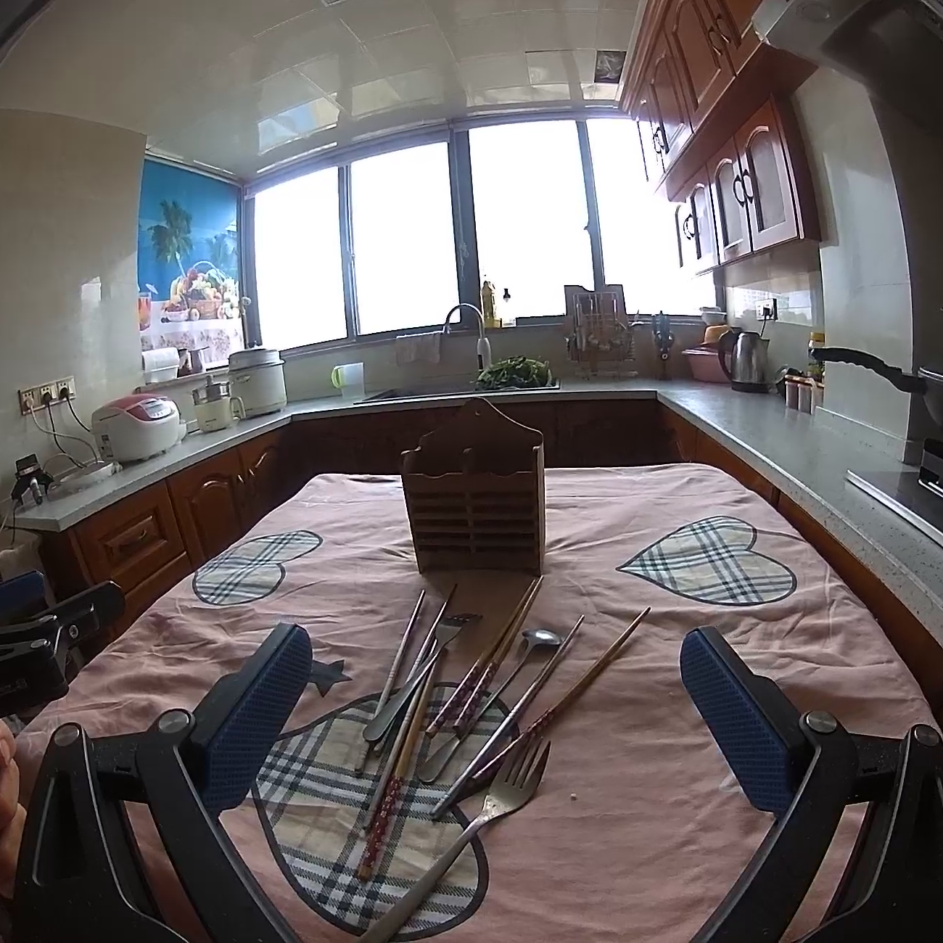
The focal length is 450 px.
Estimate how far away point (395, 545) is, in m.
0.560
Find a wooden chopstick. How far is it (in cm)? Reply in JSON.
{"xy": [598, 666], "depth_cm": 31.8}
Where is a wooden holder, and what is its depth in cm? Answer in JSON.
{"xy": [474, 479], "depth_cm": 45.2}
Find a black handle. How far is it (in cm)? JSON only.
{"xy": [828, 355], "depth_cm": 50.9}
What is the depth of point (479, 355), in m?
1.895
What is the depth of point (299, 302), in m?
2.237
